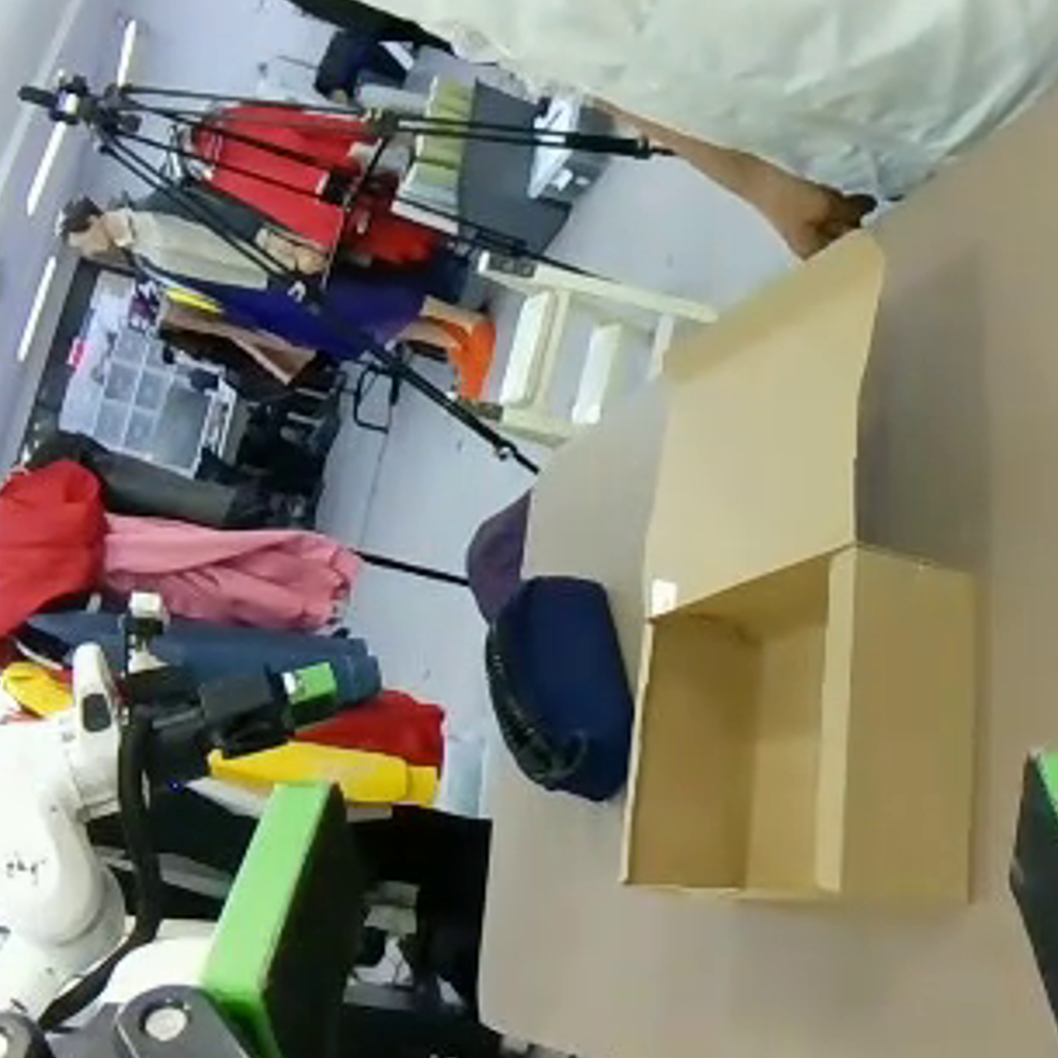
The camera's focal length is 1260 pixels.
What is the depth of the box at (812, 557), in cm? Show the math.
True span: about 40.3 cm
Opposite edges: (794, 901), (830, 249)
Span in the image = sqrt((830 - 794)^2 + (901 - 249)^2) = 653 px
Distance from the camera = focal length * true span / span in the image = 1260 * 40.3 / 653 = 77.8 cm
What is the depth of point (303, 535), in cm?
232.2
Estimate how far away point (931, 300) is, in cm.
78.2
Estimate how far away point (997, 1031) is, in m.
0.563
